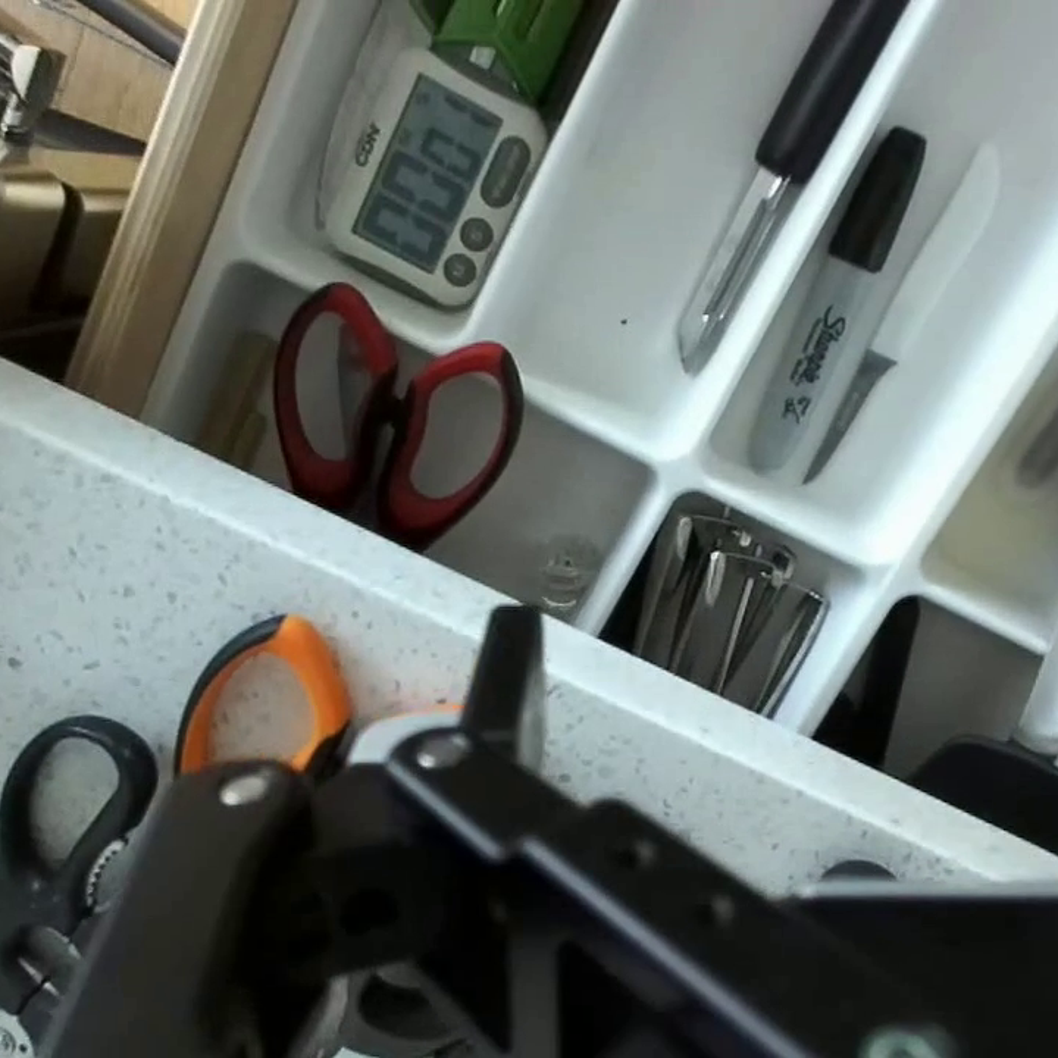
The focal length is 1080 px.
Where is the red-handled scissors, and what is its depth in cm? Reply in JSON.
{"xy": [394, 463], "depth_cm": 40.5}
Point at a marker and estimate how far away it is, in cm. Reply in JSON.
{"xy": [830, 331], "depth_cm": 41.9}
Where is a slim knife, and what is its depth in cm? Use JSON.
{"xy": [951, 237], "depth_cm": 41.8}
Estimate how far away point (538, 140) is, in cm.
39.7
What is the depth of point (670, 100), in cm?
40.2
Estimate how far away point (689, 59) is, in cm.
39.7
